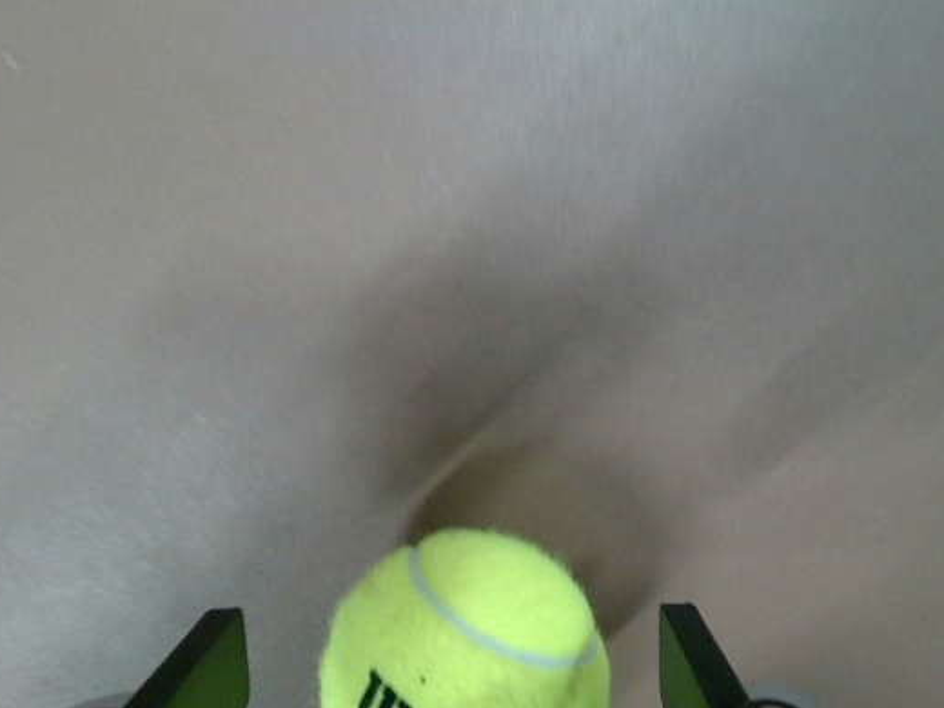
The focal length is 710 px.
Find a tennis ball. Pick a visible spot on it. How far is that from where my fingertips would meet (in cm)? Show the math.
Where the fingertips would meet: at (453, 618), depth ≈ 16.4 cm
Tennis ball: at (465, 663), depth ≈ 14.8 cm
Ahead = object depth − fingertip depth = 14.8 − 16.4 = -1.6 cm
Right of the fingertips ≈ 0.4 cm
Down from the fingertips ≈ 0.4 cm
Distance = √(ahead² + right² + down²) = √((-1.6)² + 0.4² + 0.4²) = 1.7 cm
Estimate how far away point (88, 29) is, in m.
0.166
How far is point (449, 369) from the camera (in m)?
0.186
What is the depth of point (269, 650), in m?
0.201
